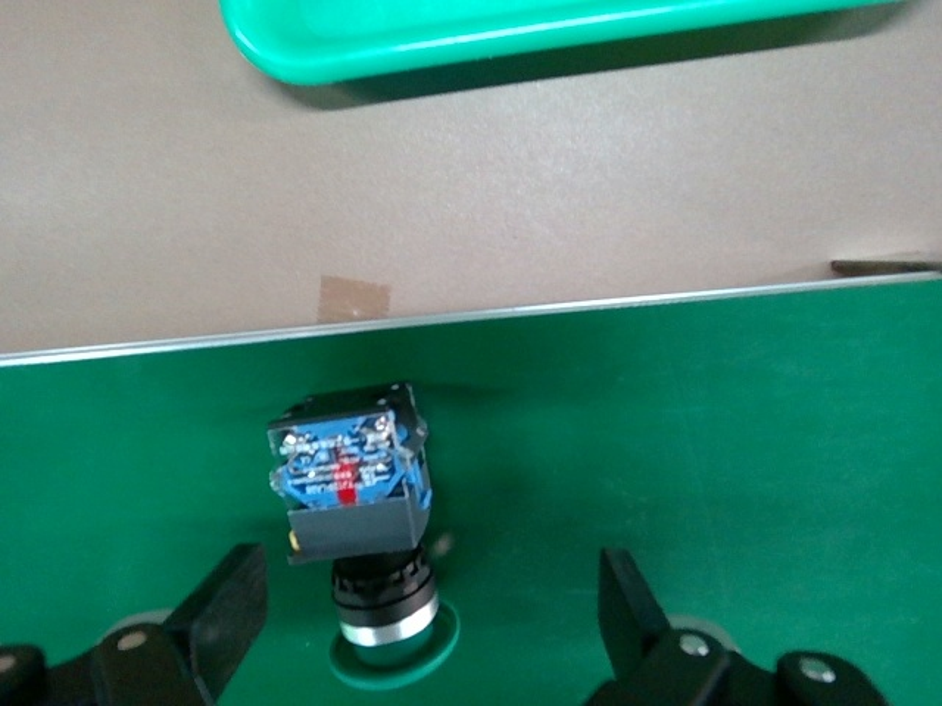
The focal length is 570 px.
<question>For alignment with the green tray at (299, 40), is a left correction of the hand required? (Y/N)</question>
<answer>Y</answer>
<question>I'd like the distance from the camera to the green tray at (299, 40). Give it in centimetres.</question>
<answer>Roughly 20.5 cm</answer>
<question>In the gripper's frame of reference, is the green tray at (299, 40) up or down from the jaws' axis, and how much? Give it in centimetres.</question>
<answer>Up by 16.8 cm</answer>
